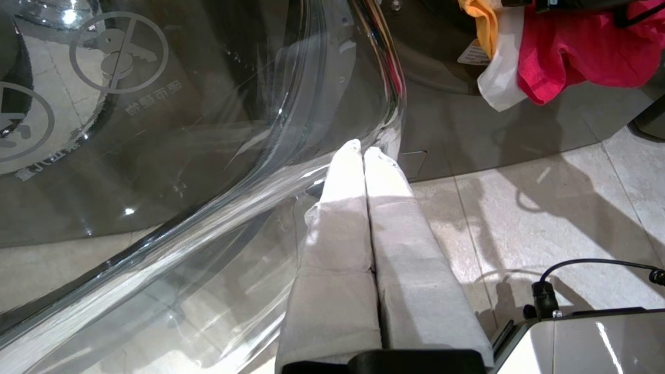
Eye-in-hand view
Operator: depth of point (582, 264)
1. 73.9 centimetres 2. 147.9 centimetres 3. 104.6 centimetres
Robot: 1
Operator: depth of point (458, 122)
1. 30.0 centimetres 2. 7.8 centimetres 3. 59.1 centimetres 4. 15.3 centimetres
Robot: 3
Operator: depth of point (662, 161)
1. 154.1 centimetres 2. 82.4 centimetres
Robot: 2
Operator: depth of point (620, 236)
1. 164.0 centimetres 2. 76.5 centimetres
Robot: 2
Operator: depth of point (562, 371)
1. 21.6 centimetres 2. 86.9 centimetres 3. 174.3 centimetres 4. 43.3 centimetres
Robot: 4
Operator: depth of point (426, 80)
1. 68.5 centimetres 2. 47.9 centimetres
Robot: 2
